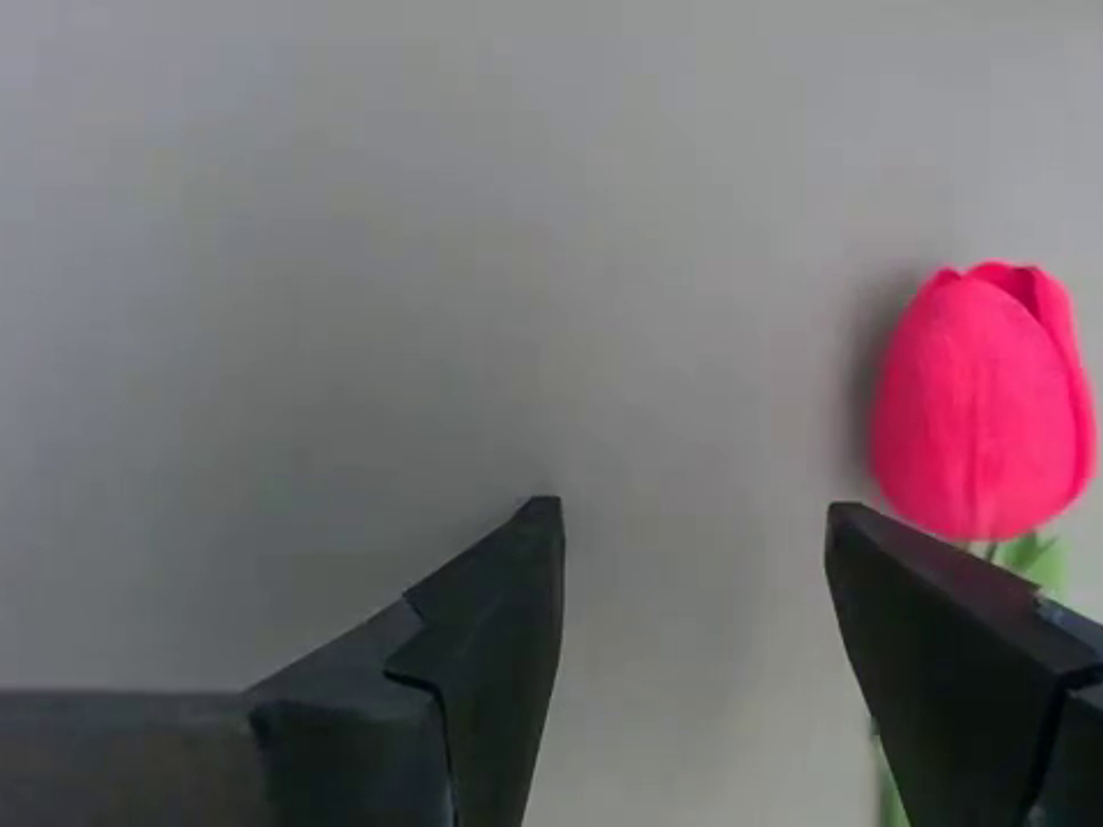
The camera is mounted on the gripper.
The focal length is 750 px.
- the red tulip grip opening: 2.9 centimetres
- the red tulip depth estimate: 10.5 centimetres
